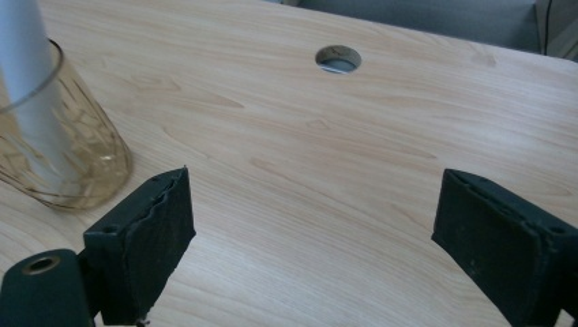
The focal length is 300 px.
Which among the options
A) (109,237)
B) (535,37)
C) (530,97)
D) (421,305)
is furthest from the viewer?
(535,37)

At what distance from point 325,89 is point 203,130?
12.4cm

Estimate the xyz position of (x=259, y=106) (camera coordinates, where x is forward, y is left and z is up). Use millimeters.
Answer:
(282, 27, 54)

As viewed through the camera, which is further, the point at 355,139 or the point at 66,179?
the point at 355,139

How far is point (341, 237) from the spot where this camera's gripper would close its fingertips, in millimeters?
109

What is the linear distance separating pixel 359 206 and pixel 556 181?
15.8 cm

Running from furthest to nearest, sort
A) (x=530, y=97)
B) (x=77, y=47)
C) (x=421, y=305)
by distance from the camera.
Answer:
(x=77, y=47) → (x=530, y=97) → (x=421, y=305)

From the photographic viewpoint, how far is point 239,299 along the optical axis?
0.610 feet

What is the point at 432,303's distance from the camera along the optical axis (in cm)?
18.2

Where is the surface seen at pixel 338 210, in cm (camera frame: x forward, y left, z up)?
(21.9, -3.7, -3.5)

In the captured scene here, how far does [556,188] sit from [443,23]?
4.674 ft

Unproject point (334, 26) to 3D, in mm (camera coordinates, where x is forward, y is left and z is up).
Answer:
(357, -56, 165)

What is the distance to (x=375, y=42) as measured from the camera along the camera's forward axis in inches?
13.23

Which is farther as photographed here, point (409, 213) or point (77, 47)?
point (77, 47)

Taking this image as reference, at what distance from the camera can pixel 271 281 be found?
191 millimetres

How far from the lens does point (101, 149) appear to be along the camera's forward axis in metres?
0.201

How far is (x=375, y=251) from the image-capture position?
0.660 feet

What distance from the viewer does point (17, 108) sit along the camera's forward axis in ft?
0.477

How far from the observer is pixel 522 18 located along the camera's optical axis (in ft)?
4.524

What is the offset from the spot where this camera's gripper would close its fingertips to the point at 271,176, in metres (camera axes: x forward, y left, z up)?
(0.125, 0.022, -0.004)

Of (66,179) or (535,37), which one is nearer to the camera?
(66,179)

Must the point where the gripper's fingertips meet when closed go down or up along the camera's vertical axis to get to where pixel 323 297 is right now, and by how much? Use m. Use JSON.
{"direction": "down", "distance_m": 0.078}

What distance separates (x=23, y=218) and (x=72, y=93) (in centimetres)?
12.1

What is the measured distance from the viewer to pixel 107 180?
0.705ft

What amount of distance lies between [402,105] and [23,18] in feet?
0.910

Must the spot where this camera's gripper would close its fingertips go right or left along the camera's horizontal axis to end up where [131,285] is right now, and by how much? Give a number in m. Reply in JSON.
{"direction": "left", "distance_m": 0.042}

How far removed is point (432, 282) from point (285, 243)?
0.322 feet
